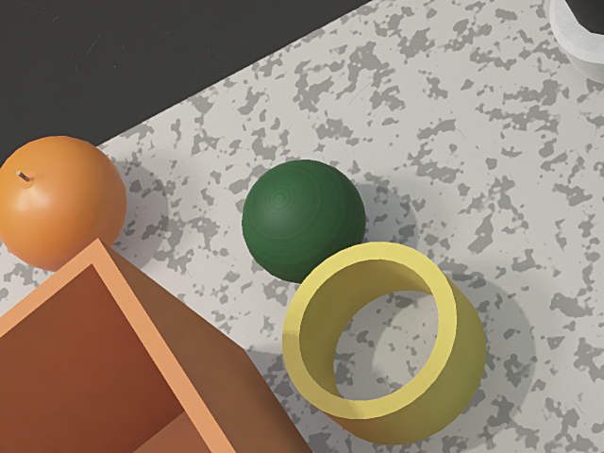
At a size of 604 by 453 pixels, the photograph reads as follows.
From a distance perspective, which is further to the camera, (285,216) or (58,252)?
(58,252)

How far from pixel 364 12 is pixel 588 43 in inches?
6.15

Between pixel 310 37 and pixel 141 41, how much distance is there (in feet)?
2.77

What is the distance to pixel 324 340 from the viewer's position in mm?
1066

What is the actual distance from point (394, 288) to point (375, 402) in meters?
0.09

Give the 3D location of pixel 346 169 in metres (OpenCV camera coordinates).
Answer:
(0.025, -0.032, 1.119)

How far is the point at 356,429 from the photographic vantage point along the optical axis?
40.59 inches

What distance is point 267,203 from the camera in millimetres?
1053

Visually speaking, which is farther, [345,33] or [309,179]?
[345,33]

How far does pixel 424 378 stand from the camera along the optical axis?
3.283 ft

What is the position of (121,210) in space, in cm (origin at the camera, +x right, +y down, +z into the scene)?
(-10.2, -0.9, 113.1)

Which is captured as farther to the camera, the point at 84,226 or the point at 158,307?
the point at 84,226

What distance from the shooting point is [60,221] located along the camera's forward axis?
3.632ft

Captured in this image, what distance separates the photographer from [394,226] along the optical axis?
3.590 feet

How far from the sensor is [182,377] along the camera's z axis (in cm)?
91.2

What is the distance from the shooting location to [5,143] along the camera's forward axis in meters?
2.00

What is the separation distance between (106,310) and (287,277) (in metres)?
0.12

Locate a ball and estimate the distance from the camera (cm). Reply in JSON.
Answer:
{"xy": [301, 218], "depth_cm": 104.5}
